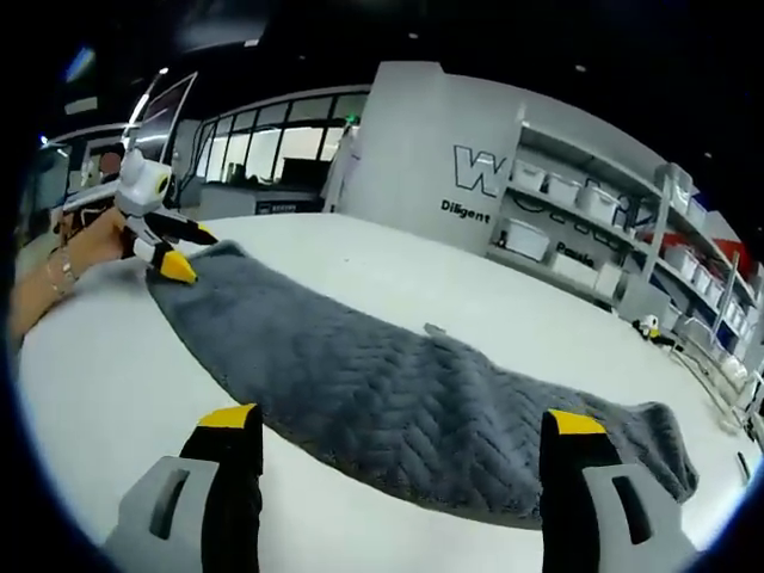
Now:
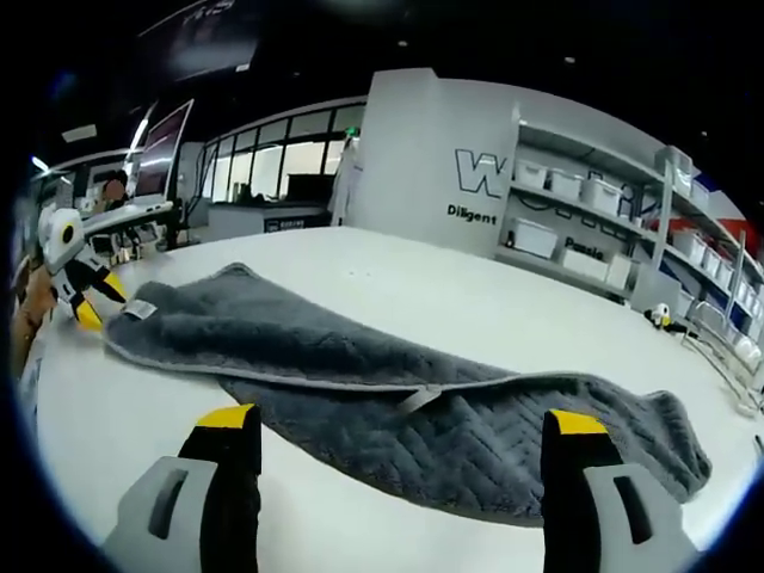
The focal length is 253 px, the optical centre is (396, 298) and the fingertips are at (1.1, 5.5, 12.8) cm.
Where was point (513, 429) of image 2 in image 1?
[517, 431]
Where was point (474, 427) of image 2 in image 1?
[481, 427]
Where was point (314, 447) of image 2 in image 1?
[317, 448]
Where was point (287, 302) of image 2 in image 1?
[282, 286]
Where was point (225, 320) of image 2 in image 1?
[216, 301]
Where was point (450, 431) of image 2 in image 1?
[457, 431]
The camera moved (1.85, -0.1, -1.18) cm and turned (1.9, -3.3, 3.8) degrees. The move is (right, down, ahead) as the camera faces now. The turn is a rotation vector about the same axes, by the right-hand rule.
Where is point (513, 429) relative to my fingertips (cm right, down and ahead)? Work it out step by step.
Match in image 1: (517, 431)
Lens distortion: too large to triangulate
Estimated depth ~ 16.8 cm
Right of the camera ~ 9.4 cm
Down from the camera ~ 10.5 cm
From the fingertips = (right, down, depth) - fingertips = (9.4, 10.5, 16.8) - (1.1, 5.5, 12.8) = (8.3, 5.0, 4.0) cm
Between the fingers? no
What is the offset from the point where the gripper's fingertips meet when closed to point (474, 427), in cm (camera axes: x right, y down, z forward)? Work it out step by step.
Match in image 1: (481, 427)
Lens distortion: too large to triangulate
Estimated depth ~ 16.0 cm
Right of the camera ~ 5.6 cm
Down from the camera ~ 9.4 cm
From the fingertips = (right, down, depth) - fingertips = (5.6, 9.4, 16.0) - (1.1, 5.5, 12.8) = (4.5, 3.9, 3.2) cm
Between the fingers? no
